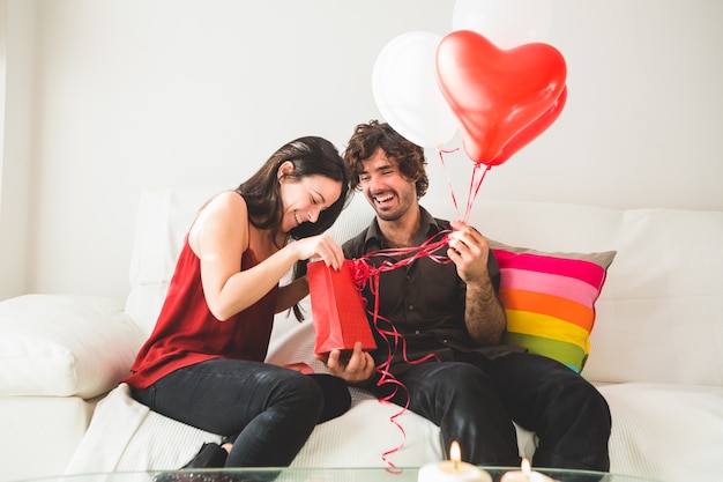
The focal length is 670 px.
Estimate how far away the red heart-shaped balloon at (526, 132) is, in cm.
158.8
